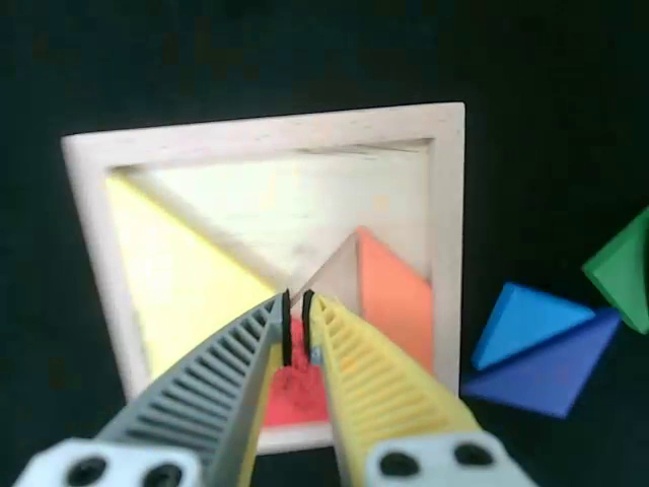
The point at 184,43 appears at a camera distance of 14.2 cm.
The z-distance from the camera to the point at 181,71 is 14.4 cm.
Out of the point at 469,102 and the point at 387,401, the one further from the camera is the point at 469,102.
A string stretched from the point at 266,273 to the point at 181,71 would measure 7.1 cm.
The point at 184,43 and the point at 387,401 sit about 11.8 cm from each other.
